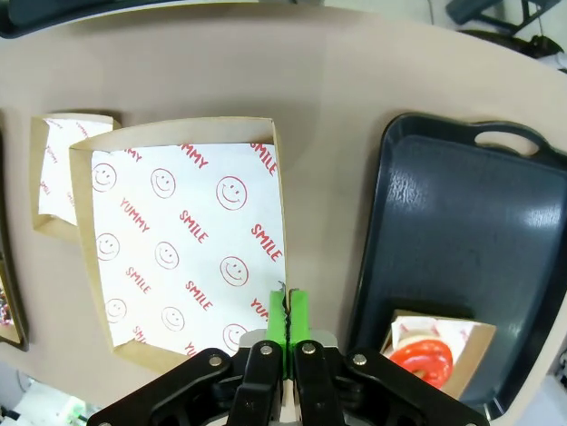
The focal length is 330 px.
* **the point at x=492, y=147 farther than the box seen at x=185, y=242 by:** 11.5 cm.
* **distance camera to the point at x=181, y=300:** 18.4 cm.
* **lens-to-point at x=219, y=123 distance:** 14.5 cm.
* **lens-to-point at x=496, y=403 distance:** 36.2 cm.
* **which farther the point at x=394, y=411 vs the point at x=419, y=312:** The point at x=419, y=312.
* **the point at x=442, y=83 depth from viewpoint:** 28.4 cm.
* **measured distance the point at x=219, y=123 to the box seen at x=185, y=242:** 6.7 cm.
